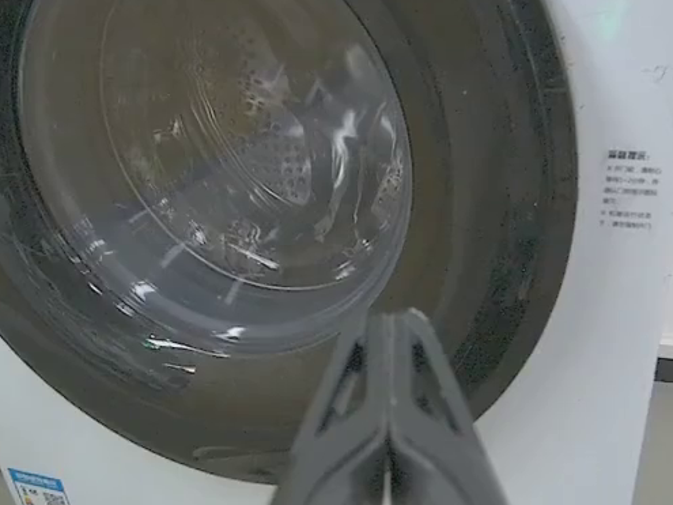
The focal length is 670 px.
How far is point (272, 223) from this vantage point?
523 millimetres

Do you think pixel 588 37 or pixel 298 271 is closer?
pixel 588 37

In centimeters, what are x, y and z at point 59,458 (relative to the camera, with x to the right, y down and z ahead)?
(-27.4, 20.4, 66.5)

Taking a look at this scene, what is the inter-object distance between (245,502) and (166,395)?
13.7 centimetres

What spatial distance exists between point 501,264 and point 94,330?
1.116ft

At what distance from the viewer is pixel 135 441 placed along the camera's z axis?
563mm

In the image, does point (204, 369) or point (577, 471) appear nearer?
point (577, 471)

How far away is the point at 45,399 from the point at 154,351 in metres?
0.161

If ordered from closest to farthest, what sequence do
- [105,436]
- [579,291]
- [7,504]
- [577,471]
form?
[579,291], [577,471], [105,436], [7,504]

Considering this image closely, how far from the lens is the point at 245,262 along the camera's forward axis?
0.545m

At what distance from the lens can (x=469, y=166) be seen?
0.370 metres

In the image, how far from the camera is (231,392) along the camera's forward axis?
0.522 m

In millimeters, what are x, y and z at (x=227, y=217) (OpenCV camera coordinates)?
(-85, -27, 538)

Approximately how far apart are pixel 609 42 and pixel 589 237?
0.361 feet

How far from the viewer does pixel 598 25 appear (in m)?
0.348

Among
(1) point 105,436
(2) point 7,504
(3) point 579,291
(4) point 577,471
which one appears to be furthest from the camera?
(2) point 7,504

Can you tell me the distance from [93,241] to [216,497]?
0.834ft

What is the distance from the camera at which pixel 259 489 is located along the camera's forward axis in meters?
0.585

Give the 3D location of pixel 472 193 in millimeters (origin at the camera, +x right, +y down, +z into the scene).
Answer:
(77, -33, 376)

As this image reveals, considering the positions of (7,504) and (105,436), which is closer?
(105,436)

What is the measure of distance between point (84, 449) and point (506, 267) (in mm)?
468

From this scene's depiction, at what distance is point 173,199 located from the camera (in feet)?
1.800

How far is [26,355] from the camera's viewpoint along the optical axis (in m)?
0.564
